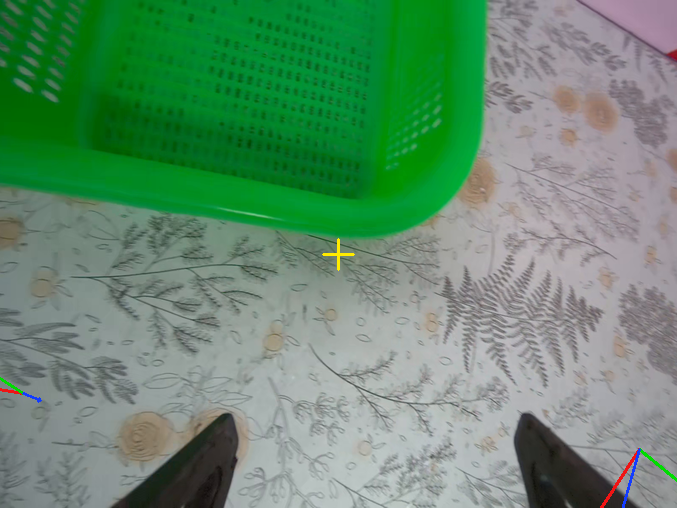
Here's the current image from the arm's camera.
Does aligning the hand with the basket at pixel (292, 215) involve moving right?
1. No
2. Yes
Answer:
1
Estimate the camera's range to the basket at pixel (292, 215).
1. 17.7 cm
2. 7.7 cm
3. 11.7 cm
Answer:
3
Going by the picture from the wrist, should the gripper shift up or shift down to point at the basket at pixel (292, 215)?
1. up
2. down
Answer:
1
